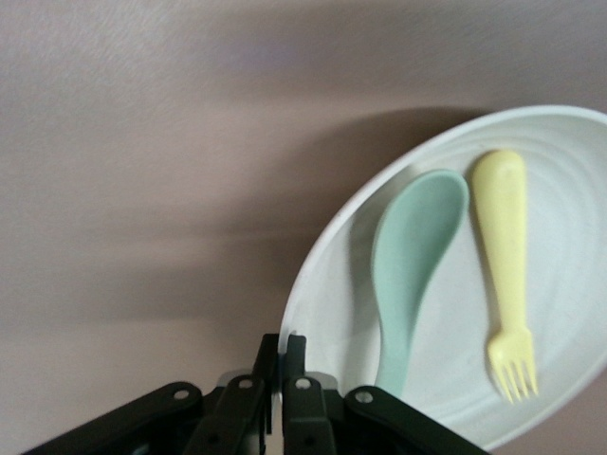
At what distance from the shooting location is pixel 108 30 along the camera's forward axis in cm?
13.4

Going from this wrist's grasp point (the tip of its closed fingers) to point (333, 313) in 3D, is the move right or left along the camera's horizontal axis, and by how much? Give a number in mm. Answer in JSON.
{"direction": "right", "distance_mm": 22}

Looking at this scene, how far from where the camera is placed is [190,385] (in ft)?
0.387

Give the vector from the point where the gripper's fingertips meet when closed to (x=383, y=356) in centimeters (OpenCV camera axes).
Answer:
(4.6, -0.5, 0.3)

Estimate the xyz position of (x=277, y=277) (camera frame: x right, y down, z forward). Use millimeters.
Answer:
(-15, 24, 190)

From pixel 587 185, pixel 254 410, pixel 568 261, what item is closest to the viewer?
pixel 254 410

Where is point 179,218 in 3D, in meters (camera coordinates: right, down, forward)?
(-0.059, -0.006, 0.171)

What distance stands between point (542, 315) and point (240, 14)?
8.25 inches

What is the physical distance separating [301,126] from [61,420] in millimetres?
236

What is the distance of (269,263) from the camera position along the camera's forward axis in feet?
0.609

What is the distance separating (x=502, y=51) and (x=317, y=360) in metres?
0.152

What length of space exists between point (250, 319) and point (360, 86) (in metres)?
0.131

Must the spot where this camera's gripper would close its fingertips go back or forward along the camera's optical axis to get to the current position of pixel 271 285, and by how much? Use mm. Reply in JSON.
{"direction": "forward", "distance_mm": 28}

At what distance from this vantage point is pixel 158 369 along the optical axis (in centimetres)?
21.5

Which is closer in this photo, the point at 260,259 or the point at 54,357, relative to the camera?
the point at 260,259

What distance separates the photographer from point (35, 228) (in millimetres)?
170

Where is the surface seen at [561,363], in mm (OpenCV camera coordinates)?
(146, 76, 209)

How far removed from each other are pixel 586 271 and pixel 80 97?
9.93 inches

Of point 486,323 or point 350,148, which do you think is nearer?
point 350,148

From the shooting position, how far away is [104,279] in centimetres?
18.5

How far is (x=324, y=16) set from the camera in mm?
136

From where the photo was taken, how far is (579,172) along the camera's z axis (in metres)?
0.164

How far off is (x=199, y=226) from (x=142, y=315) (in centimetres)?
6.4

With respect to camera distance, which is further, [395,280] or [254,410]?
[395,280]

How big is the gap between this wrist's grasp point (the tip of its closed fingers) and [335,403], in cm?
5.3

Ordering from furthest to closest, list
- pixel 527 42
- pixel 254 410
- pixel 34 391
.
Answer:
pixel 34 391, pixel 527 42, pixel 254 410

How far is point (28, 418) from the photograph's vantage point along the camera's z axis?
0.749 ft
